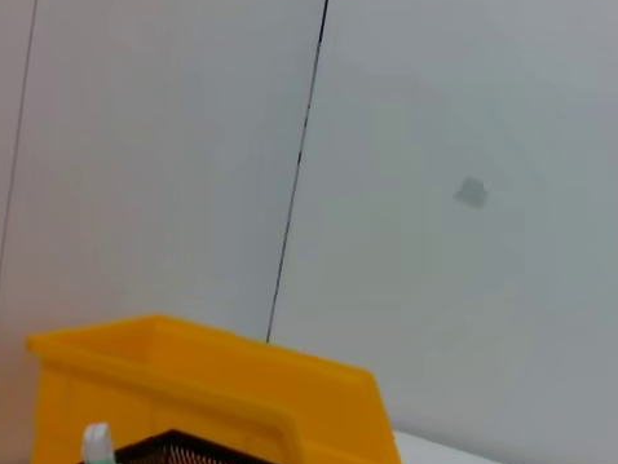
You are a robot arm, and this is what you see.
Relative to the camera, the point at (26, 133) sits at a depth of 52.3 centimeters.
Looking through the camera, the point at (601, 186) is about 75.4 centimeters away.
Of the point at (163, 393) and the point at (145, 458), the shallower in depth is the point at (145, 458).
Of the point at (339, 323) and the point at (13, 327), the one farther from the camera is the point at (339, 323).
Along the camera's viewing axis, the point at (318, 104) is 86.3 centimeters out.
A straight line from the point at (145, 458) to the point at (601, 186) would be 54.1 centimeters long.
